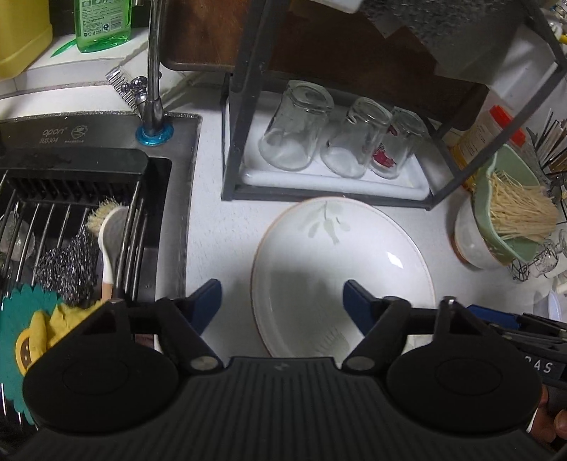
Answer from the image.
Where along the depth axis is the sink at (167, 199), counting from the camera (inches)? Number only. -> 9.1
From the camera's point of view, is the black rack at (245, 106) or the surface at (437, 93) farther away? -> surface at (437, 93)
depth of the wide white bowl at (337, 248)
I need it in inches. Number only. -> 10.0
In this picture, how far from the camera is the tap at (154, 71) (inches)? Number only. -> 7.8
